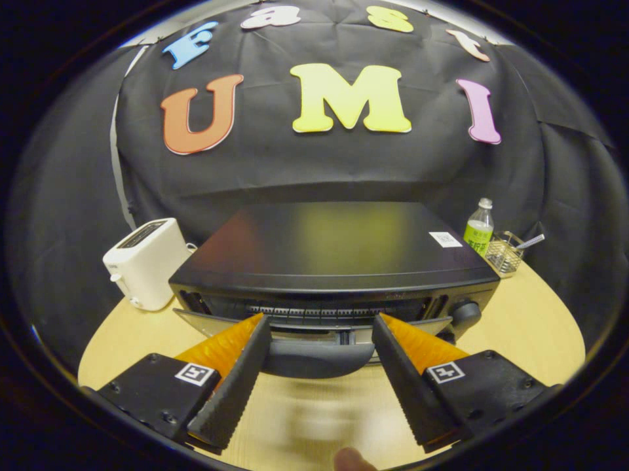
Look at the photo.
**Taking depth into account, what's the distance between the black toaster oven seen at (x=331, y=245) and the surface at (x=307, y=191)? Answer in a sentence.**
The distance of the black toaster oven seen at (x=331, y=245) from the surface at (x=307, y=191) is about 0.380 m.

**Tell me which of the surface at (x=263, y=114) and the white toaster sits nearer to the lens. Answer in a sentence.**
Looking at the surface at (x=263, y=114) and the white toaster, the camera sits closer to the white toaster.

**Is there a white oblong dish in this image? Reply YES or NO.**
NO

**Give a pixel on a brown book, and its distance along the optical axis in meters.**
I don't see any brown book in this image.

